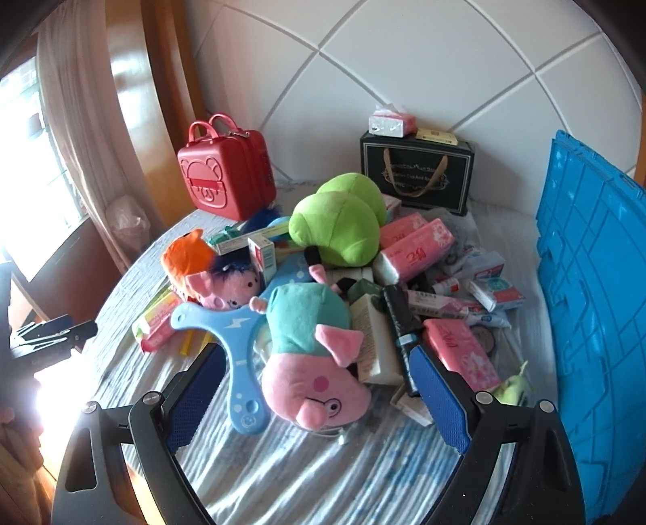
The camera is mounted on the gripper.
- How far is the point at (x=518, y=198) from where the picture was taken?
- around 53.3 cm
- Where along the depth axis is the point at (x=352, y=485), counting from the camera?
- around 21.1 cm
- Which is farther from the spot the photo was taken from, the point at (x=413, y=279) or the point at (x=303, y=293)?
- the point at (x=413, y=279)
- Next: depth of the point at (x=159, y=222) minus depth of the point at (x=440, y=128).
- around 71.8 cm
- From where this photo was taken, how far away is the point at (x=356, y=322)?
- around 31.0 cm
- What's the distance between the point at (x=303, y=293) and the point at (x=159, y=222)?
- around 136.3 cm
